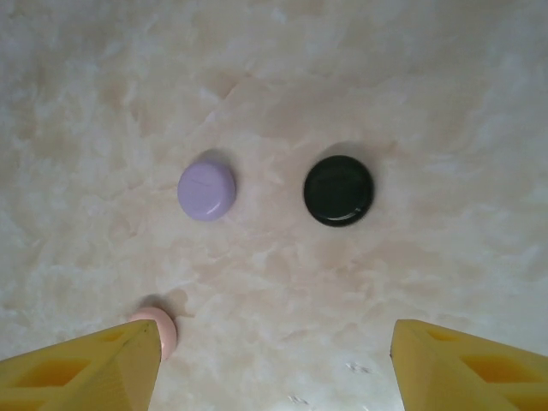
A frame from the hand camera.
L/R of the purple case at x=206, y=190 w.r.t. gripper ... Left.
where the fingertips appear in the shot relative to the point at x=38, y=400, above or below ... Above.
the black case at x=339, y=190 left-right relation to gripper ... Right.
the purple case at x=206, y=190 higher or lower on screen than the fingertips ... Higher.
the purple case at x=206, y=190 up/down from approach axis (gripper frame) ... Down by 2.8 cm.
